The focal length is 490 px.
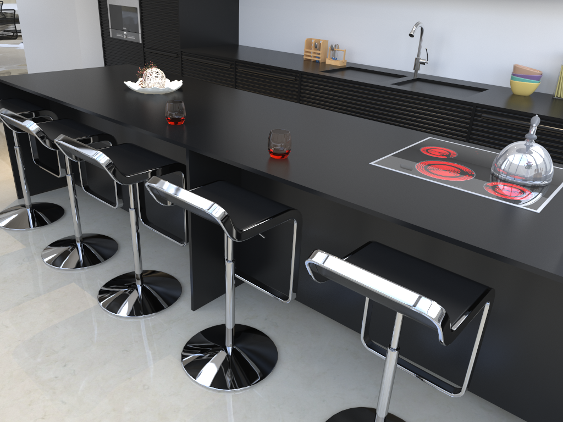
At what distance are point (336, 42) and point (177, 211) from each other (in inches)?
104

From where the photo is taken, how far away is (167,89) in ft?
9.50

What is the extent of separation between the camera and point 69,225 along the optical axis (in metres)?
3.17

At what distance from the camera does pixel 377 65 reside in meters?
4.40

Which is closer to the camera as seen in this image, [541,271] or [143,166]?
[541,271]

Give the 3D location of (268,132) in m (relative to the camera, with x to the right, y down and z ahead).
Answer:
(-0.06, -0.37, 2.29)

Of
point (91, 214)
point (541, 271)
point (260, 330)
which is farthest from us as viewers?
point (91, 214)

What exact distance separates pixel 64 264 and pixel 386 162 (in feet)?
6.08

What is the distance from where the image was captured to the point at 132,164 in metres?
2.14

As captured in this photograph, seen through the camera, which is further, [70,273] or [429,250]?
[70,273]

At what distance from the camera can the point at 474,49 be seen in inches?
151

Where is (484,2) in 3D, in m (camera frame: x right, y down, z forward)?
(1.54, -1.58, 3.69)

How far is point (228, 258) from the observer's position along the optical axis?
6.29ft

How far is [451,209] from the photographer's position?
1581mm

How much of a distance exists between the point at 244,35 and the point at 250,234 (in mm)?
4176

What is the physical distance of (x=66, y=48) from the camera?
18.7ft

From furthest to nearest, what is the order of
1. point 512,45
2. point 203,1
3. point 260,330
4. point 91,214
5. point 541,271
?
1. point 203,1
2. point 512,45
3. point 91,214
4. point 260,330
5. point 541,271

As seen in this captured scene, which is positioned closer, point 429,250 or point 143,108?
point 429,250

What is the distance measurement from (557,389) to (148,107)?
2228 millimetres

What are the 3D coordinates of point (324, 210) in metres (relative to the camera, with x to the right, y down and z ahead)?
(0.19, 0.00, 2.10)

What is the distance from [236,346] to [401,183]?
988mm

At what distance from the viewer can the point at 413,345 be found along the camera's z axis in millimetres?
2007

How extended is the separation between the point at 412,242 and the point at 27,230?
2431 mm
